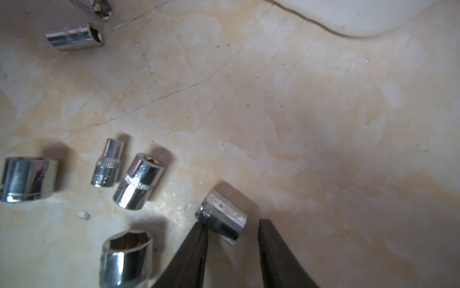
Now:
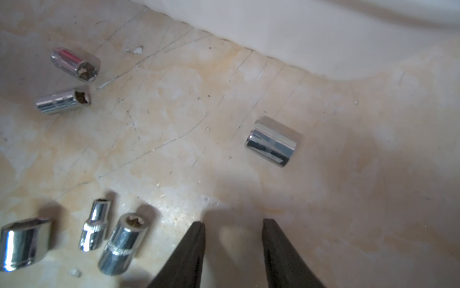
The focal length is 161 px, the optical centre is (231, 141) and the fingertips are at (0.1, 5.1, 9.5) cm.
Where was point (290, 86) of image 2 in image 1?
[307, 41]
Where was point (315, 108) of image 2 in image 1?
[330, 64]
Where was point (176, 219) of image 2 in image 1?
[192, 163]
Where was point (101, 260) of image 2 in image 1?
[117, 194]
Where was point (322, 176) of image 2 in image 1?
[334, 127]
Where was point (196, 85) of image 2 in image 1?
[216, 33]
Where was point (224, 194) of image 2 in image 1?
[241, 141]
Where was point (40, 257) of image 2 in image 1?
[46, 194]
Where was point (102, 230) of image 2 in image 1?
[116, 169]
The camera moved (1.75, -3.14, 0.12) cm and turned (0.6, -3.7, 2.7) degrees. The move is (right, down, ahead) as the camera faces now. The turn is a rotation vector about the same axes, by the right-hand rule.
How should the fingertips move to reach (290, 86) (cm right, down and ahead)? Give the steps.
Same point in image 1: (307, 41)
Lens distortion: small
Without the rotation = (307, 41) rotated by (-0.6, 3.7, -2.7) degrees = (315, 36)
Disparity in y = 36 - 86 = -50 px
Pixels from centre = 36 - 141 = -105 px
Depth = (focal length · move down - pixels from centre · move ahead) / disparity = (161 · (-3.14) - (-105) · 0.12) / (-50) = (-505.54 - (-12.6)) / (-50) = -492.94 / (-50) = 9.9 cm
Right of the camera ≈ 3.6 cm
Down from the camera ≈ -3.1 cm
From the fingertips = (right, down, depth) - fingertips = (3.6, -3.1, 9.9) - (0.1, 5.1, 9.5) = (3.5, -8.2, 0.4) cm
If I closed now, would that point be between the fingertips? no
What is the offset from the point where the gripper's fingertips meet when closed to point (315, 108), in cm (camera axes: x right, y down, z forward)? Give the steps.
Same point in image 1: (330, 64)
Lens distortion: small
Without the rotation = (330, 64) rotated by (-0.6, 3.7, -2.7) degrees = (340, 58)
Disparity in y = 58 - 108 = -50 px
Pixels from centre = 58 - 141 = -83 px
Depth = (focal length · move down - pixels from centre · move ahead) / disparity = (161 · (-3.14) - (-83) · 0.12) / (-50) = (-505.54 - (-9.96)) / (-50) = -495.58 / (-50) = 9.9 cm
Right of the camera = (x - centre x) · depth / focal length = (315 - 231) · 9.9 / 161 = 5.2 cm
Down from the camera = (y - centre y) · depth / focal length = (108 - 141) · 9.9 / 161 = -2.0 cm
From the fingertips = (right, down, depth) - fingertips = (5.2, -2.0, 9.9) - (0.1, 5.1, 9.5) = (5.1, -7.1, 0.4) cm
If I closed now, would that point be between the fingertips? no
